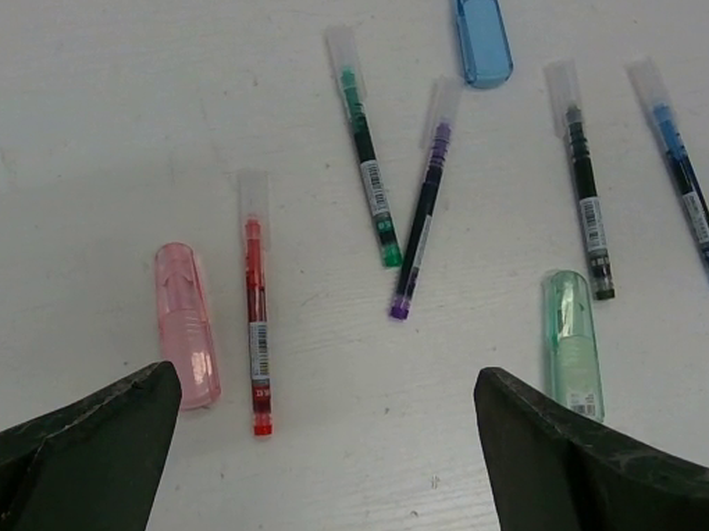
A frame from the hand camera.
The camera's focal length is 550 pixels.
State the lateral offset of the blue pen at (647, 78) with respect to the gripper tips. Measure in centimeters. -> right by 18.5
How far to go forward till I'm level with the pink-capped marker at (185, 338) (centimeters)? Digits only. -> 8.3
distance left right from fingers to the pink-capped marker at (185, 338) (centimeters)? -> left by 7.5
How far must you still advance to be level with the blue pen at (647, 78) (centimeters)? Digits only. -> 23.5
